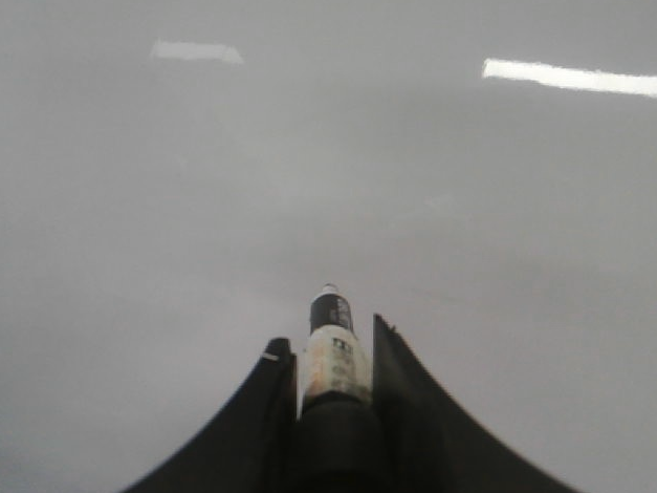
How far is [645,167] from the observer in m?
0.210

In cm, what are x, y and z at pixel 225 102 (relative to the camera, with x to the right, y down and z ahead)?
(-5.2, -7.3, 26.2)

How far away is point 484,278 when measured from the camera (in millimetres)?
242

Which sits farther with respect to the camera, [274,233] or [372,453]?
[274,233]

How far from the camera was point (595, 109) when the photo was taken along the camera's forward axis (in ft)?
0.692

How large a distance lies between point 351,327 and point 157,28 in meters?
0.205

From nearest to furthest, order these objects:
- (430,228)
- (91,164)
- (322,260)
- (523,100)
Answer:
(523,100), (430,228), (322,260), (91,164)

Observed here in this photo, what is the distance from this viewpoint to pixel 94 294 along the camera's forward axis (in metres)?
0.320

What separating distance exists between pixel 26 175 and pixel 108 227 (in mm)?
63

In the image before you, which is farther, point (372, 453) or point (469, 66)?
point (469, 66)

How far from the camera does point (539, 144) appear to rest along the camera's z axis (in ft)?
0.725

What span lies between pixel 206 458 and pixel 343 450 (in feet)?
0.061

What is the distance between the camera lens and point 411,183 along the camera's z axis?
24.2 centimetres

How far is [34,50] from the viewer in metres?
0.291

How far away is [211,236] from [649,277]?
21.0 centimetres

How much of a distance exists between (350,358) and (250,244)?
0.184 metres

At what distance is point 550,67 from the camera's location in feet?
0.697

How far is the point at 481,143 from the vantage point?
228 millimetres

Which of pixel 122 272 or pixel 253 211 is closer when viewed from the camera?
pixel 253 211

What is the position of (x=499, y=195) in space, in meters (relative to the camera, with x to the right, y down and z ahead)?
(0.076, -0.023, 0.231)

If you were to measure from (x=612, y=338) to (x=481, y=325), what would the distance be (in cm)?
5.5

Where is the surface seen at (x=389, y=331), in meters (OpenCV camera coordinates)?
(0.014, 0.019, 0.116)

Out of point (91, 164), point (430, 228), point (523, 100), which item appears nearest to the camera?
point (523, 100)
